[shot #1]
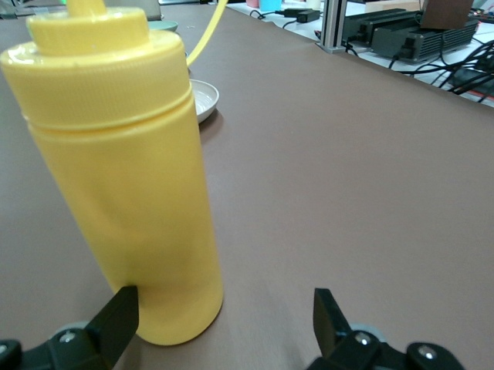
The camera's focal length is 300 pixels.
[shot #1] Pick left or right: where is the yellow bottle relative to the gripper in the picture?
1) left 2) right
1
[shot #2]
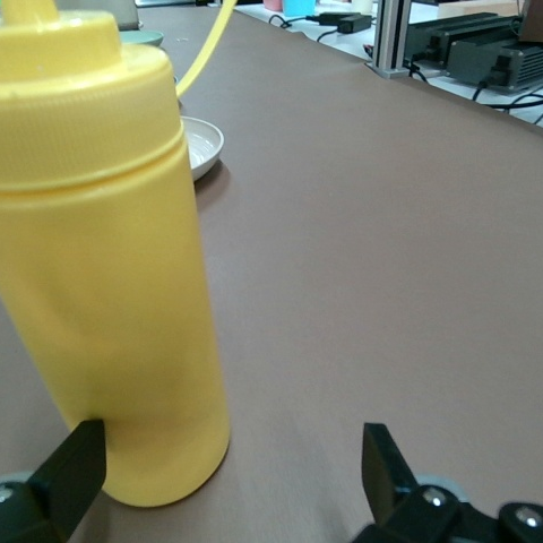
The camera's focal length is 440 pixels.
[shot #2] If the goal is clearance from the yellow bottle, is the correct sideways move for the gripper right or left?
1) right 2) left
1
